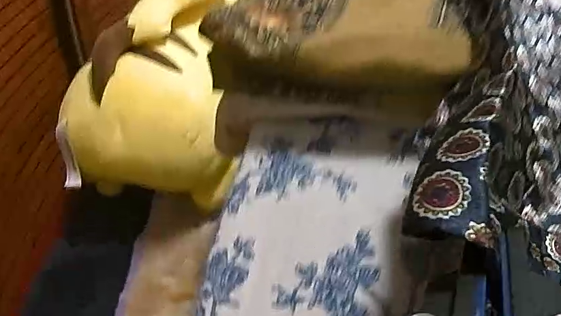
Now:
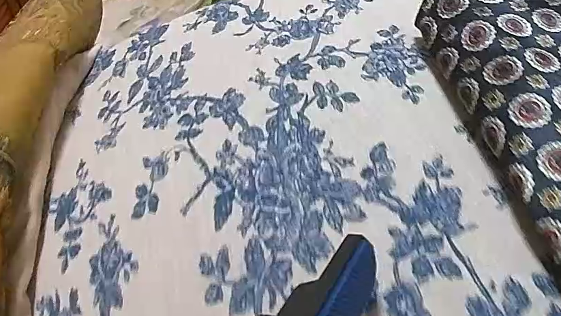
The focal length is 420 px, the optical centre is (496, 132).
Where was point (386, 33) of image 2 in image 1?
out of view
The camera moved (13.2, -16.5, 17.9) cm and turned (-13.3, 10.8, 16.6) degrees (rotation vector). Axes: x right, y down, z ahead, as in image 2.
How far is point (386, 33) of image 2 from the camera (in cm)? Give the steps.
Match in image 1: out of view, so can't triangulate
Depth by eye ≈ 22.4 cm
